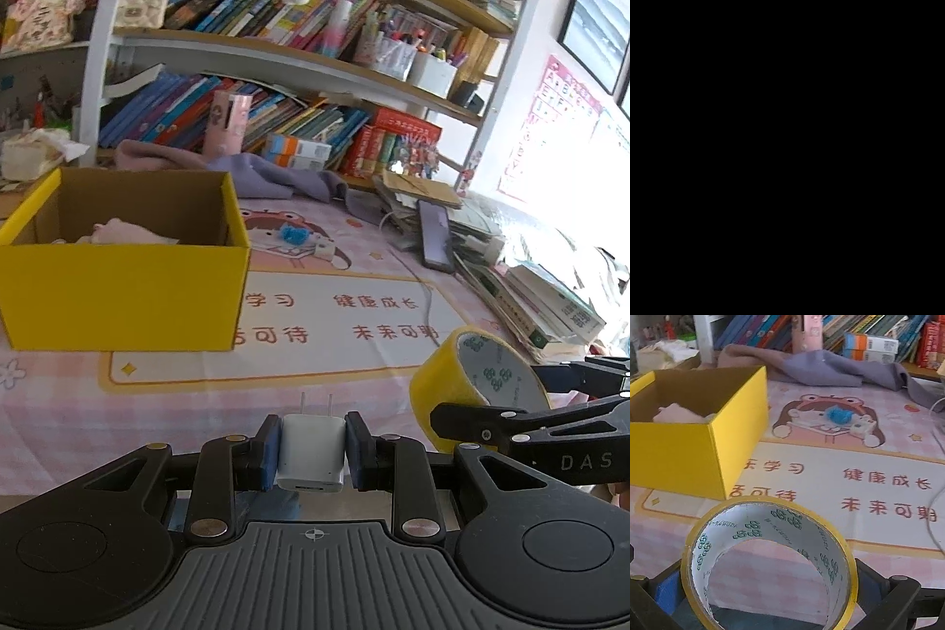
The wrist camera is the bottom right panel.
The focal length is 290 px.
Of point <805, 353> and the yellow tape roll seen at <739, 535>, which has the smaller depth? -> the yellow tape roll seen at <739, 535>
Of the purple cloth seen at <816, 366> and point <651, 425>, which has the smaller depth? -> point <651, 425>
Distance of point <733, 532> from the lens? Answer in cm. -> 13.3 cm
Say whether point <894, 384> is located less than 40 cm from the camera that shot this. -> no
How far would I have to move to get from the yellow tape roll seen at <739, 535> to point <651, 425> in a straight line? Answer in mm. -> 245 mm
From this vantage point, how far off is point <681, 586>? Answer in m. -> 0.101 m
